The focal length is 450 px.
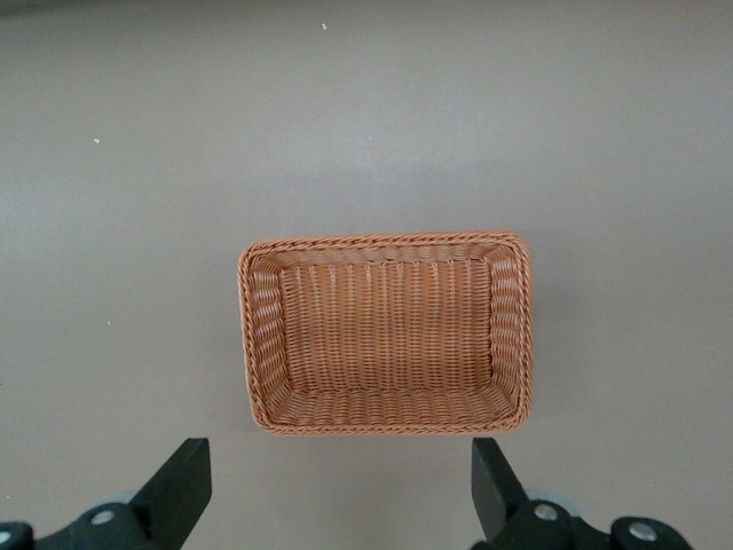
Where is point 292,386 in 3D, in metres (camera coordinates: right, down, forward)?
(-0.105, 0.144, 0.601)

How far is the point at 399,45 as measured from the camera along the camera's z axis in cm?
54.3

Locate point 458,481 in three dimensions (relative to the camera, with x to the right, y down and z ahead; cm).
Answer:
(12.1, 27.7, 60.6)

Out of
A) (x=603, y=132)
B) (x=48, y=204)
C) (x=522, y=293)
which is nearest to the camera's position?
(x=522, y=293)

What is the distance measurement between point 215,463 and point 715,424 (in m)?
0.675

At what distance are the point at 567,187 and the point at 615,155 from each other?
6.9 centimetres

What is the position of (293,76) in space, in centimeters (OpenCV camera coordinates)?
(-9.6, -25.6, 55.5)

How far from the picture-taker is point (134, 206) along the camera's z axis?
58.7 cm

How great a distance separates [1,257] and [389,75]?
580 mm

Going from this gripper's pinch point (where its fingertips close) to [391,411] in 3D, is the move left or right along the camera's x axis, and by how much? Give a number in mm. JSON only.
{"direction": "right", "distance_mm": 37}

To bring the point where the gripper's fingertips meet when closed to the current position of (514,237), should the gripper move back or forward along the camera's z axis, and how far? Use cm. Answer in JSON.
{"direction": "forward", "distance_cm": 34.2}

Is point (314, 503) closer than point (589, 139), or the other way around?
point (589, 139)

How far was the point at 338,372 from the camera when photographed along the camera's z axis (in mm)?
595

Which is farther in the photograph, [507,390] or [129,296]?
[129,296]

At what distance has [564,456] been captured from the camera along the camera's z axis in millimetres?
592

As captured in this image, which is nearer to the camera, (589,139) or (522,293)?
(522,293)

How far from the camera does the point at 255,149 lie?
569mm

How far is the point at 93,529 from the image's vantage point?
0.099 meters

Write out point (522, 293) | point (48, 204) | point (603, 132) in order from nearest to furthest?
point (522, 293) → point (603, 132) → point (48, 204)

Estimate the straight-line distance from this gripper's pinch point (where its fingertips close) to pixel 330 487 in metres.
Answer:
0.510

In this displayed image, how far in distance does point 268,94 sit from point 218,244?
203 millimetres

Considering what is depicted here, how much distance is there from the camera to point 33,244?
0.602m

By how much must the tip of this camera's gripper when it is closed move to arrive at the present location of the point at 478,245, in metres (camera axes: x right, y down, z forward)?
(0.139, -0.103, 0.365)

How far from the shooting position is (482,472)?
13.2 cm

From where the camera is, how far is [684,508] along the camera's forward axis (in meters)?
0.590

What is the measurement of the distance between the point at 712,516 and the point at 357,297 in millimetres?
557

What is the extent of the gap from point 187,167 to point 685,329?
67.6 cm
